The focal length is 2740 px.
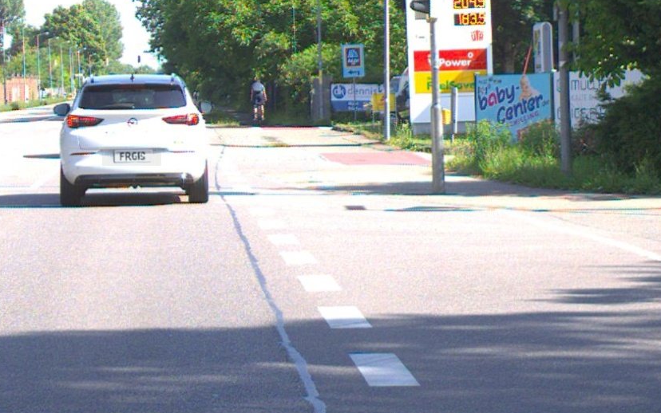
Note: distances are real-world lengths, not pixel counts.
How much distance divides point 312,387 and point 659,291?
19.1 feet

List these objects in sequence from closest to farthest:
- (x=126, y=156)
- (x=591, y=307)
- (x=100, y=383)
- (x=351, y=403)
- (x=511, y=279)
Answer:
(x=351, y=403) → (x=100, y=383) → (x=591, y=307) → (x=511, y=279) → (x=126, y=156)

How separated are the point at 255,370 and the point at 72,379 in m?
1.03

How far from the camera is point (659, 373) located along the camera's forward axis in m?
14.3

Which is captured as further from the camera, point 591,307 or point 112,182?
point 112,182

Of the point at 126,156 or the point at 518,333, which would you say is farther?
the point at 126,156

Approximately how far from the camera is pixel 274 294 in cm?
1964

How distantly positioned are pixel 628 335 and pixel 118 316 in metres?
3.52

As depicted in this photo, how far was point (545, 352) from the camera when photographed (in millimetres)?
15366

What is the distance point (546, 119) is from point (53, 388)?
116 feet

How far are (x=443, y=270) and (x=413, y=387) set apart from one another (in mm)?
7660

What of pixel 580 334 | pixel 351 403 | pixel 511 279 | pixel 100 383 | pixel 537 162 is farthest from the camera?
pixel 537 162

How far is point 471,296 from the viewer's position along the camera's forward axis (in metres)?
19.0

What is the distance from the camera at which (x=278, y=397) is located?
13286mm

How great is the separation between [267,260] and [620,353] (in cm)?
828

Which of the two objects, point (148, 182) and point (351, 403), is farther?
point (148, 182)

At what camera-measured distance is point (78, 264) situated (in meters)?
22.8

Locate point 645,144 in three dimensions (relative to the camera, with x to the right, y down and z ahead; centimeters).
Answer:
(433, -85, 3784)

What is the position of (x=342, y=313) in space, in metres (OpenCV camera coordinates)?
(0.07, 0.69, 17.85)

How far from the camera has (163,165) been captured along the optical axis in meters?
32.4

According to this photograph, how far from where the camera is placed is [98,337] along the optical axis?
16.5 m

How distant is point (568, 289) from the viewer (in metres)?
19.3

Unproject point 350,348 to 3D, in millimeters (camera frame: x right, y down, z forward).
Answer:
(116, 808, 15644)
